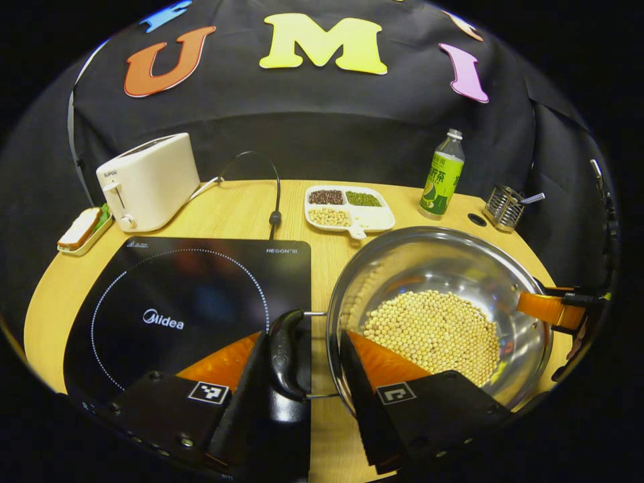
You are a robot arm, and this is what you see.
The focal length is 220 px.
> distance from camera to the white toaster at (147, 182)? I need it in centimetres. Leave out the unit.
24.2
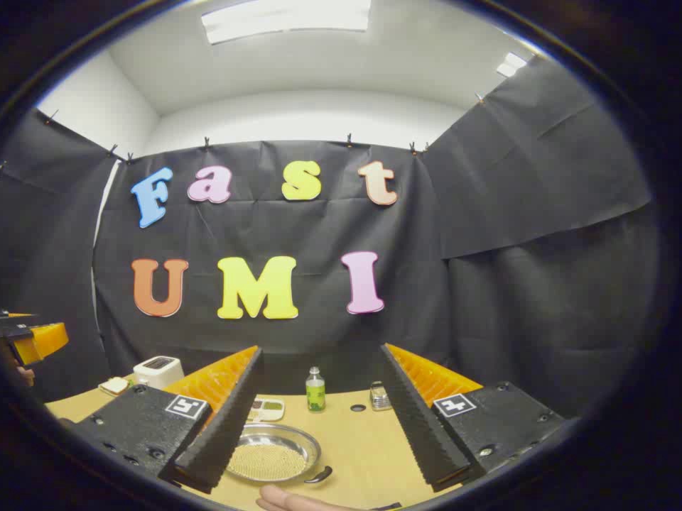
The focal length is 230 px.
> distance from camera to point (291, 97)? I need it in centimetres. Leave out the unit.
156.8
